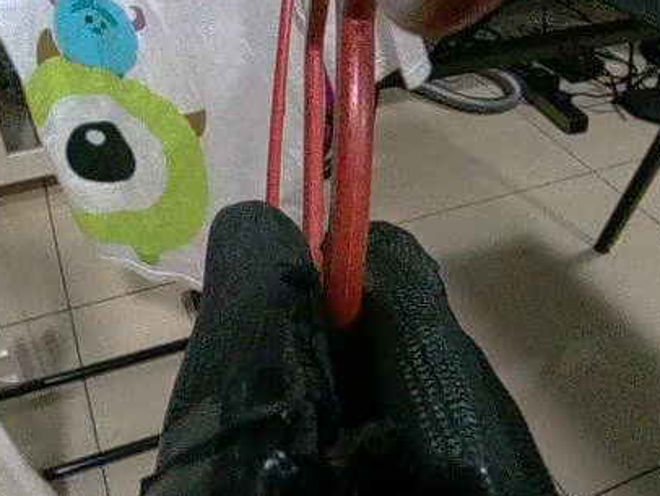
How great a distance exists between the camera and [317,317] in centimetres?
6.9

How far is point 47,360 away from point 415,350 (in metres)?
0.997

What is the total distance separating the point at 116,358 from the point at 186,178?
0.421 m

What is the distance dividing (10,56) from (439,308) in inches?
24.59

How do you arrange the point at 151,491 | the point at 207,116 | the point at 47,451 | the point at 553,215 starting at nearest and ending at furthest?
the point at 151,491 < the point at 207,116 < the point at 47,451 < the point at 553,215

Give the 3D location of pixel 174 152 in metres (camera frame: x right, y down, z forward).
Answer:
(-0.153, -0.095, 0.637)

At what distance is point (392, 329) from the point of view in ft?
0.227

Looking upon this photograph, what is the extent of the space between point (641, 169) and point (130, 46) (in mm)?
905

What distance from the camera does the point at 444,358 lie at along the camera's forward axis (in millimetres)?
66

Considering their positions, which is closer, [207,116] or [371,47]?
[371,47]

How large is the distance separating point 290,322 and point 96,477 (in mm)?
875

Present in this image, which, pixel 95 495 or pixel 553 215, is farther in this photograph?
pixel 553 215

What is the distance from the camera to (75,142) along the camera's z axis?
64.9cm

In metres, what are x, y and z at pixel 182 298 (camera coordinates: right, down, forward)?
(-0.237, 0.080, 1.060)

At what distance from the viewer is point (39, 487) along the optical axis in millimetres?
746

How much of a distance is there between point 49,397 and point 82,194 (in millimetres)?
367

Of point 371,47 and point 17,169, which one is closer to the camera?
point 371,47

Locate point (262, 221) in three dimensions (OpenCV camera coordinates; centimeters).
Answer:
(-0.9, -0.3, 8.3)

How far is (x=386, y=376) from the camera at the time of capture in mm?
66

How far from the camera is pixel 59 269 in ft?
3.533

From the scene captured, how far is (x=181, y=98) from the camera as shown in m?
0.595

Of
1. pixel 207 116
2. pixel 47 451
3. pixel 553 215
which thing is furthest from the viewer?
pixel 553 215

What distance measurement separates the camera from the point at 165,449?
62 millimetres
